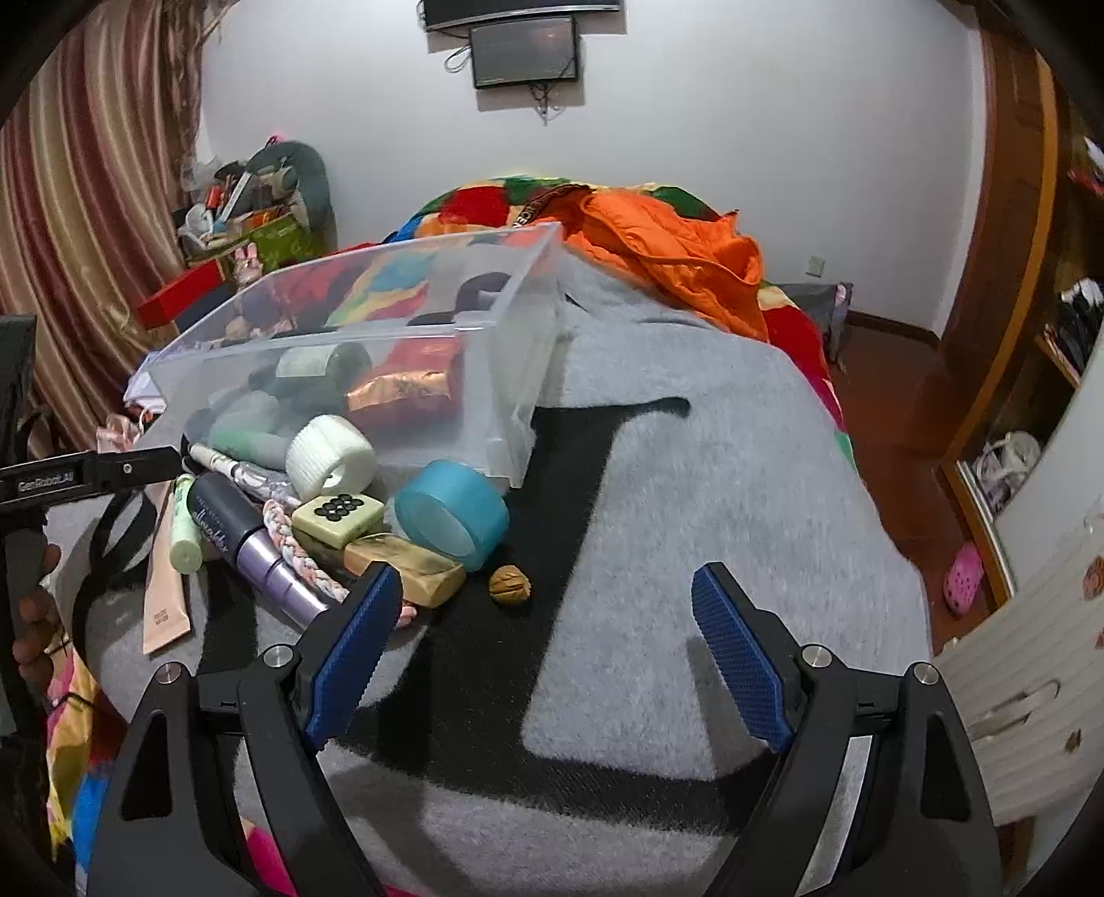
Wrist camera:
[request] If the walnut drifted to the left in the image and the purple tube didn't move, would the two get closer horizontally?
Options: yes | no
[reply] yes
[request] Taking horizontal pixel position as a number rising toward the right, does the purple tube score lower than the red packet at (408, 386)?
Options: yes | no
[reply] yes
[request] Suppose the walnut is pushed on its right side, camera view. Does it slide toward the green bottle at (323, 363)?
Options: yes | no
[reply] yes
